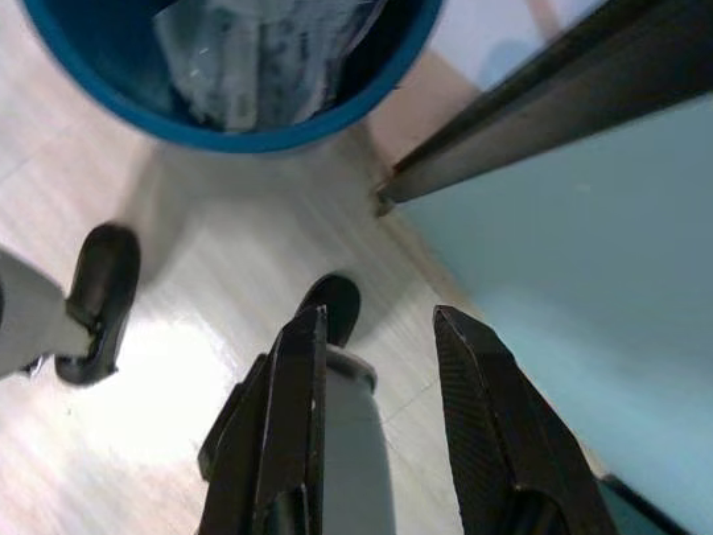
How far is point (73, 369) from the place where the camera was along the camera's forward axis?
1.904 ft

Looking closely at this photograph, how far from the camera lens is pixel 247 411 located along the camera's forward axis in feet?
0.257

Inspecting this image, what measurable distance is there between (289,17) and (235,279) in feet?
0.963

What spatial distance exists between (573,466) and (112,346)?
2.032ft

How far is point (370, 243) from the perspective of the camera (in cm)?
64.3

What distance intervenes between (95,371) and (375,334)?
1.056 feet

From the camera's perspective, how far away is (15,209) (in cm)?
59.9

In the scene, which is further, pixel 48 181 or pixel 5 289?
pixel 48 181

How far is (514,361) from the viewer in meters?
0.086

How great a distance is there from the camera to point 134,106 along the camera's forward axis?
13.81 inches

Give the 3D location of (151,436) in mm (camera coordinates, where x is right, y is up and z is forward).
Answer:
(-243, -200, 631)

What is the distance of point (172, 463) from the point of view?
0.635m

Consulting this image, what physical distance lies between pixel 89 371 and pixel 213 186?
248mm

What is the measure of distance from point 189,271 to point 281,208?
0.132m

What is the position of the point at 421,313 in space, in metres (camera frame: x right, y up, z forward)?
(0.078, -0.055, 0.652)

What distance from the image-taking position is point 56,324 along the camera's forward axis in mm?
455

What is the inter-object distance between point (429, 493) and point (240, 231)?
1.286 ft

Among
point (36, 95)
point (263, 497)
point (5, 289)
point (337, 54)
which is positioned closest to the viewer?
point (263, 497)

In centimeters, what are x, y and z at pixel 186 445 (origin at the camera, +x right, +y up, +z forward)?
(-20.2, -21.2, 63.7)

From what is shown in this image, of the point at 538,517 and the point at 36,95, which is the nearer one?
the point at 538,517

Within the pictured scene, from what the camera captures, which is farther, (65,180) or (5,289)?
(65,180)

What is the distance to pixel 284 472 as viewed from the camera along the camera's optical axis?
0.222 feet

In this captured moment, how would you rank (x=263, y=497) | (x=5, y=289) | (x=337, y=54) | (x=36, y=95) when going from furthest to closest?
1. (x=36, y=95)
2. (x=337, y=54)
3. (x=5, y=289)
4. (x=263, y=497)
